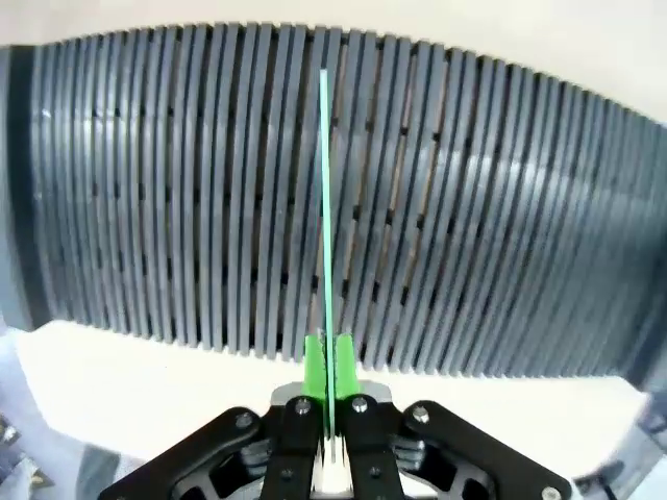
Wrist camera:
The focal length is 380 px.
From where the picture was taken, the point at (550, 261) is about 7.3 inches away.
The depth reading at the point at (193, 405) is 9.5 inches.
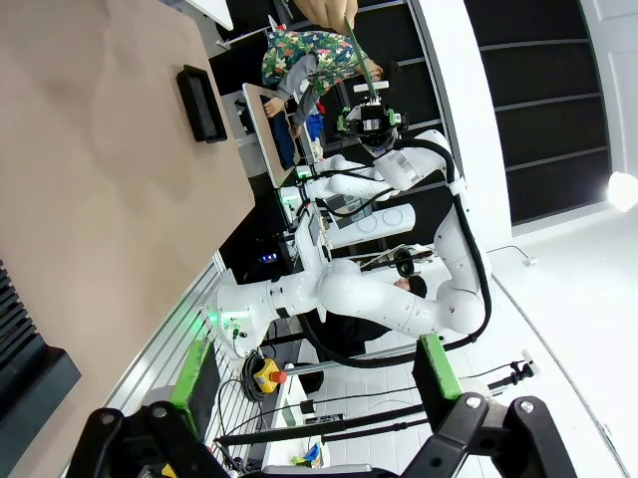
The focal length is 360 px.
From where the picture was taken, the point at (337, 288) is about 34.0 inches away.
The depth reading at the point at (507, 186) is 185.9 inches.
